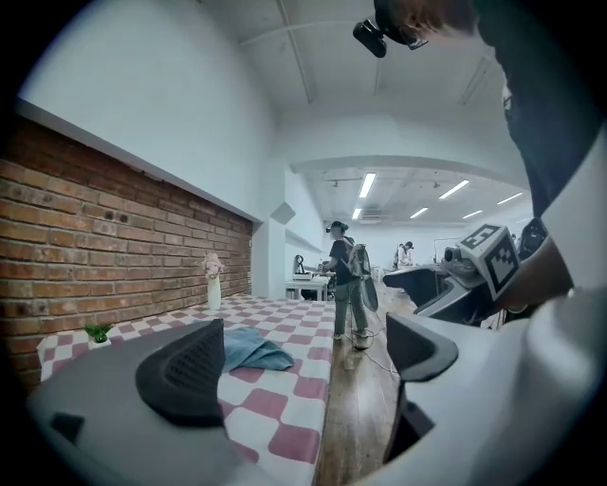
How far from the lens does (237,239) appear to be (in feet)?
3.888

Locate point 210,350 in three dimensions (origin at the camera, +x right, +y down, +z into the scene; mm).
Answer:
(-68, 74, 76)

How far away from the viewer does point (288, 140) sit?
1514 mm

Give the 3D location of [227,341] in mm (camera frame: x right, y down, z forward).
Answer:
(-224, 270, 330)

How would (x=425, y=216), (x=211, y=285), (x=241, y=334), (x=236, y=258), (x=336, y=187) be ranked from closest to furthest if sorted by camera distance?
(x=241, y=334) → (x=211, y=285) → (x=236, y=258) → (x=336, y=187) → (x=425, y=216)

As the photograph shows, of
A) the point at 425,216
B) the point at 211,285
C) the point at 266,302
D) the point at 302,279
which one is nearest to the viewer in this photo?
the point at 211,285

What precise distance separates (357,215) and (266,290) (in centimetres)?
428.1

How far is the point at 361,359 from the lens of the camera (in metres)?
1.210

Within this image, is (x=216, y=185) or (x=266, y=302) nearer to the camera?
(x=216, y=185)

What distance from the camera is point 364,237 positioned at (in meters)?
4.686

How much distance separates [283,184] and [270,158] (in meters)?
0.430

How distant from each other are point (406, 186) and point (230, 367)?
4418 millimetres

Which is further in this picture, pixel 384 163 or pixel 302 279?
pixel 302 279

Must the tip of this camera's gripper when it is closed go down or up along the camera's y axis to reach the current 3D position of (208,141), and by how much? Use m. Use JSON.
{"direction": "up", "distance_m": 0.691}

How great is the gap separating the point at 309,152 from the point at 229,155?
0.920 meters

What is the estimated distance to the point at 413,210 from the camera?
13.266 ft

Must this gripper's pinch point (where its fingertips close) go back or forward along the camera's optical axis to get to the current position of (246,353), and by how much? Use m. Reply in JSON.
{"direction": "forward", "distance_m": 0.198}

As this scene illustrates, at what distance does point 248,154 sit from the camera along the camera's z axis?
107.5cm

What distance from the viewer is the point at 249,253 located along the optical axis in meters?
1.359

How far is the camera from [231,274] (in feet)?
3.589

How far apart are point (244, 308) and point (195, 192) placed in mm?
740

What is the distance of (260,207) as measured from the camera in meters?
1.324

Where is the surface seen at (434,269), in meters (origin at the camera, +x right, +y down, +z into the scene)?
(0.202, 0.036, 0.178)

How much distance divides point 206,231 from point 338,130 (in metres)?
1.716

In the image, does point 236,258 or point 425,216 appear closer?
point 236,258

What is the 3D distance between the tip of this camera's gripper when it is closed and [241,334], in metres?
0.500

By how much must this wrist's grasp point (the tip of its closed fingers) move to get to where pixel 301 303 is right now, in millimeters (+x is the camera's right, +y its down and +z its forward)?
(-42, 332, 814)
